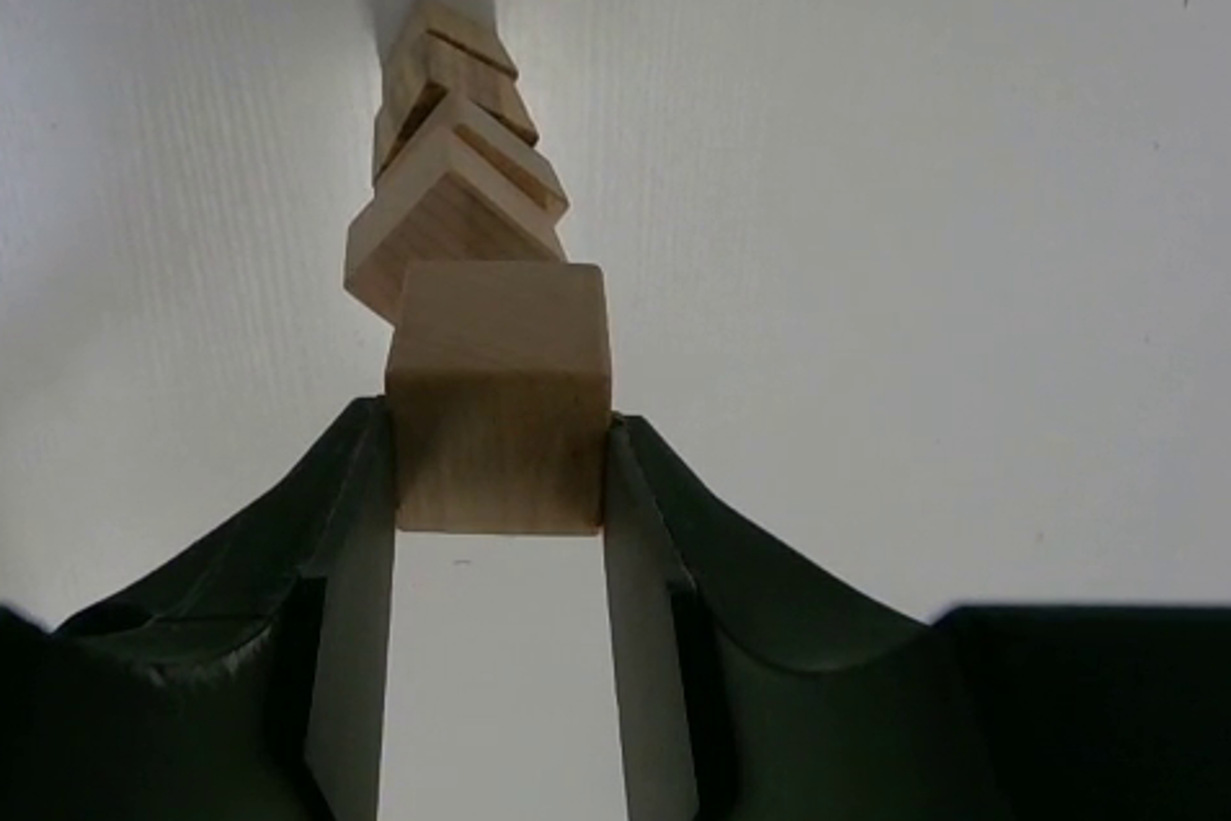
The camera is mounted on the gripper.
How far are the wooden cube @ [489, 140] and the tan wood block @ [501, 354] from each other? About 7.8 centimeters
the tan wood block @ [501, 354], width About 3.0 centimeters
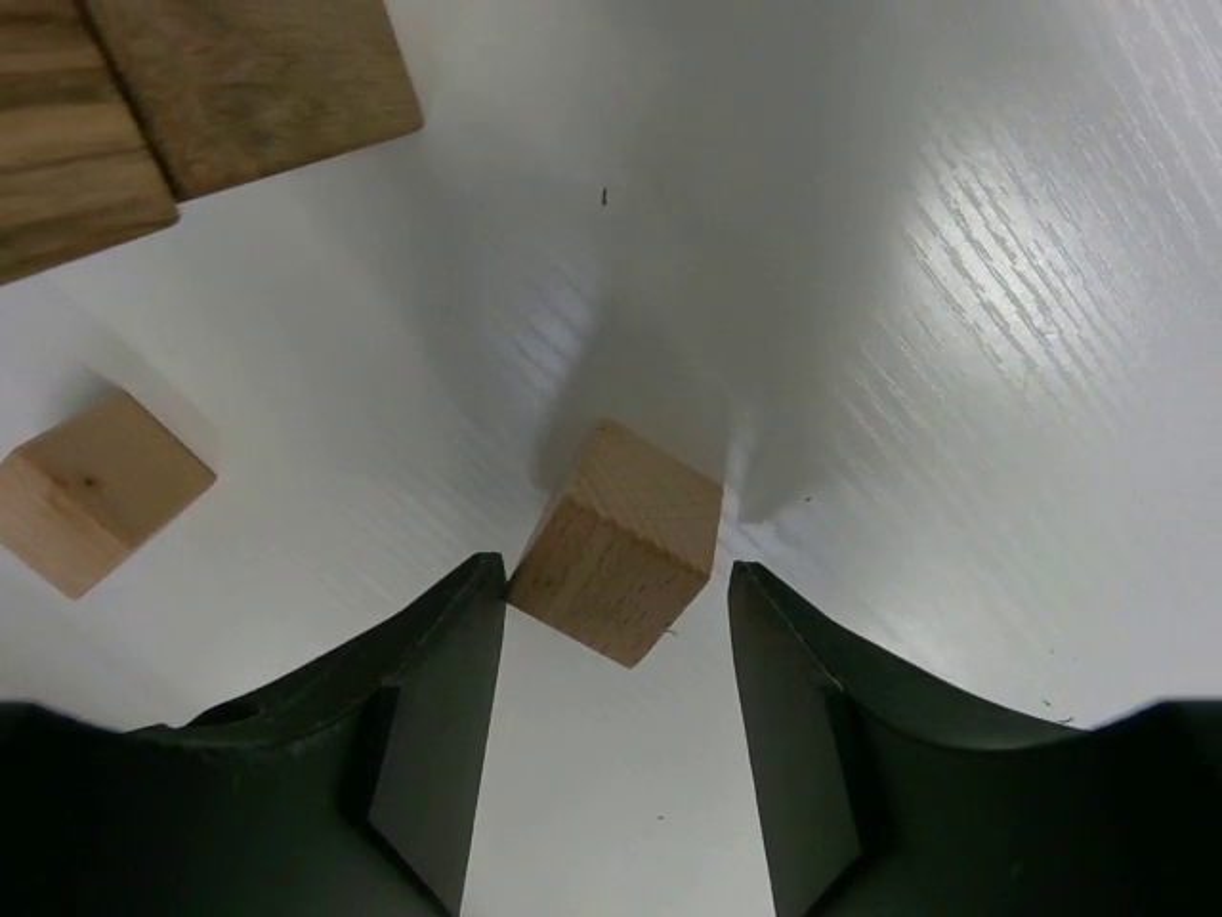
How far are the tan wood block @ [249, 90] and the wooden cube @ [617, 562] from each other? About 8.7 centimeters
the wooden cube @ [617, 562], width About 3.0 centimeters
